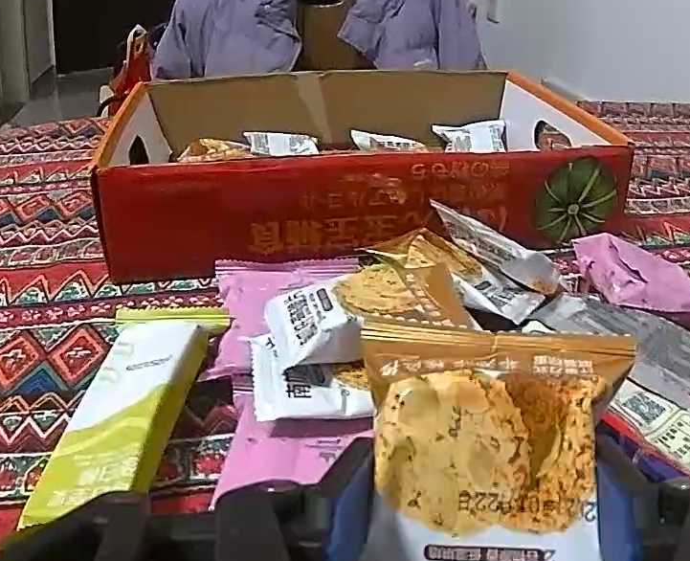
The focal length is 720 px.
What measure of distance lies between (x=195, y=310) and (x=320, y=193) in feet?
0.347

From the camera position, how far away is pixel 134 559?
0.083 meters

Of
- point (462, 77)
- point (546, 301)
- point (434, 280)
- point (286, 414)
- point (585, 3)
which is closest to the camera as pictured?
point (286, 414)

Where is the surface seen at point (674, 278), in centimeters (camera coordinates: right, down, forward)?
(18.1, -0.1, 36.6)

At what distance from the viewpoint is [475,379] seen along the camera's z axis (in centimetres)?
14.2

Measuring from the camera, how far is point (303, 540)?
10.2 centimetres

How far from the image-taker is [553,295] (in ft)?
1.161

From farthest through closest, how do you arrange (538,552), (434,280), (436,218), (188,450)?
(436,218)
(434,280)
(188,450)
(538,552)

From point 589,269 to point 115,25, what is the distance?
4.751m

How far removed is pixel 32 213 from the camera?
501mm

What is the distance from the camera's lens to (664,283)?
352 millimetres

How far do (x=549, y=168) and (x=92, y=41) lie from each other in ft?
15.541

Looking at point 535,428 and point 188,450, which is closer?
point 535,428

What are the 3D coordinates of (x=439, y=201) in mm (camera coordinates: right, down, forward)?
(54, -46, 411)

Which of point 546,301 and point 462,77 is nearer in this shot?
point 546,301

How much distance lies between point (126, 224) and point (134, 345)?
0.102 m

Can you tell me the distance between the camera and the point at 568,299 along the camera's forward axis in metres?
0.333

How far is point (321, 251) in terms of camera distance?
16.38 inches

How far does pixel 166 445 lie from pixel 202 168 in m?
0.160

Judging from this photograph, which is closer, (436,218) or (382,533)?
(382,533)

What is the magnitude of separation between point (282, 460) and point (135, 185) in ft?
0.639

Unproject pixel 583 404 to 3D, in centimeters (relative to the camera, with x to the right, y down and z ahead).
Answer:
(4.7, 2.5, 13.7)

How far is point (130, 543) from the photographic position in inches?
3.41
